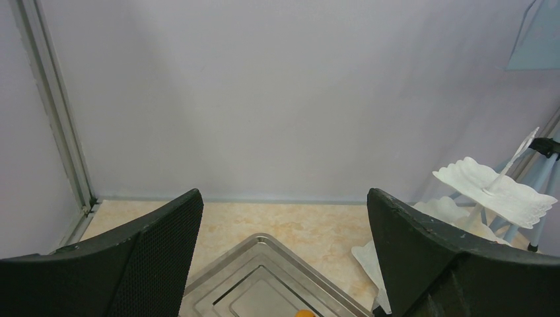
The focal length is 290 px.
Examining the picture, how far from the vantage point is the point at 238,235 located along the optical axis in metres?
0.646

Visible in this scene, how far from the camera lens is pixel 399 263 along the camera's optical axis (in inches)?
4.15

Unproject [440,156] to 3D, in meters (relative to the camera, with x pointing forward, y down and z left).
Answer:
(0.795, -0.005, -0.437)

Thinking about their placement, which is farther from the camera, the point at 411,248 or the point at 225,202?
the point at 225,202

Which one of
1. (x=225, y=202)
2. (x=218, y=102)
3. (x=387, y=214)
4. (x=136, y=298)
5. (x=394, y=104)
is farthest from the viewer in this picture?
(x=225, y=202)

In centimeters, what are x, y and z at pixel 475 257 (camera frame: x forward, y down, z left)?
(6.2, 2.2, -4.2)

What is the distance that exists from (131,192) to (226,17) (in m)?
0.479

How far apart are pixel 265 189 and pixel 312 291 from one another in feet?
0.974

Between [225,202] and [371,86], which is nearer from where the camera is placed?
[371,86]

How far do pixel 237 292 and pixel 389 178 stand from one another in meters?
0.515

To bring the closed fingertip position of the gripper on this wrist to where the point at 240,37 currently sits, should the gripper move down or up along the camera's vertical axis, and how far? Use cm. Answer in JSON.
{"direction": "up", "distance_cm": 25.6}

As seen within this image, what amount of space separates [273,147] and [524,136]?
2.344 ft

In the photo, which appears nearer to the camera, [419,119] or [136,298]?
[136,298]

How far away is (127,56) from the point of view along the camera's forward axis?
54.6 centimetres

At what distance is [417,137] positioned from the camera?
0.746m

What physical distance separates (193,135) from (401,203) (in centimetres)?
60.0

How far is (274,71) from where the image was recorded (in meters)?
0.603

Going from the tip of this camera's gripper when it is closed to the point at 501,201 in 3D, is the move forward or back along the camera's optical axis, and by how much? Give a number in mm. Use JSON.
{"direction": "forward", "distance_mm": 291}

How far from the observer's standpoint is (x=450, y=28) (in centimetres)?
60.3

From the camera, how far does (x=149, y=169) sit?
0.684m

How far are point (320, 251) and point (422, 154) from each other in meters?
0.397

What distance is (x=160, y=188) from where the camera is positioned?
28.24 inches

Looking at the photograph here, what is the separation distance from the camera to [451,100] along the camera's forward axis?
701 millimetres

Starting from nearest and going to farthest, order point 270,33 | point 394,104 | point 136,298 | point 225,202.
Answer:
point 136,298 < point 270,33 < point 394,104 < point 225,202

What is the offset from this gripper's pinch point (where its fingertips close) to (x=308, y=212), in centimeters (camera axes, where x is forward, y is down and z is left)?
(59.3, 12.2, -6.0)

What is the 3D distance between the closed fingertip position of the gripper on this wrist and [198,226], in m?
0.046

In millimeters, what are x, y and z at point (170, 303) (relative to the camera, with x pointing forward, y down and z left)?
(109, 56, 44)
